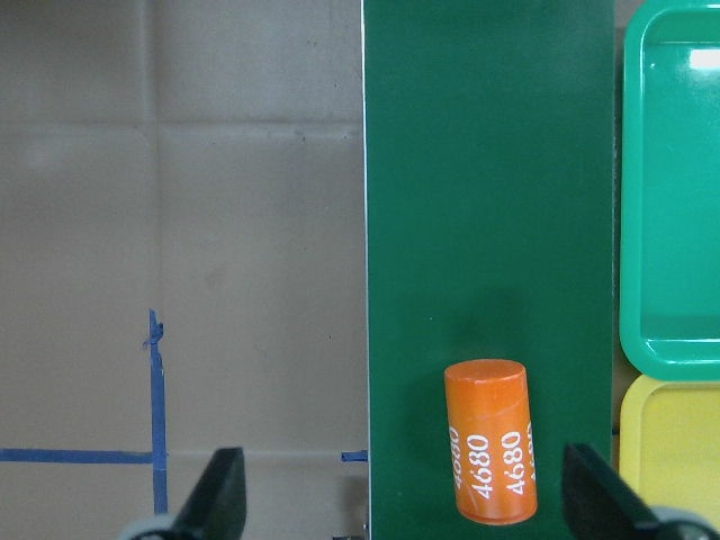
(1) Distance, please: fingertips to the orange cylinder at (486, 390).
1. 9.0 centimetres
2. 6.3 centimetres
3. 12.8 centimetres
4. 4.5 centimetres
Solution: 3
